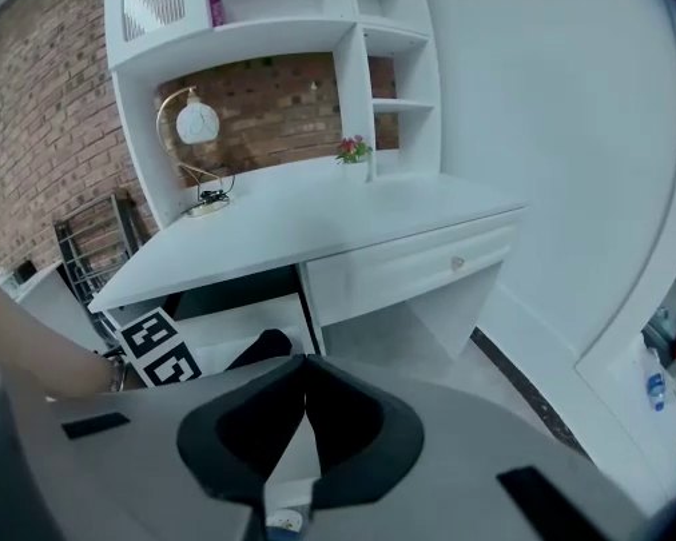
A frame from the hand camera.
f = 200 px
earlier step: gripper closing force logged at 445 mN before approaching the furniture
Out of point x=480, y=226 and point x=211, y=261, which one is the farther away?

point x=480, y=226

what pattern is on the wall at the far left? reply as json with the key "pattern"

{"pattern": "brick"}

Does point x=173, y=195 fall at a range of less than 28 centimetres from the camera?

no

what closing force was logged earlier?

445 mN

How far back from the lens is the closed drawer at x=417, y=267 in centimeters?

~39.6 centimetres

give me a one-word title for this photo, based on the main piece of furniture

desk

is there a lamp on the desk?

yes, there's a lamp standing on the left side of the desk.

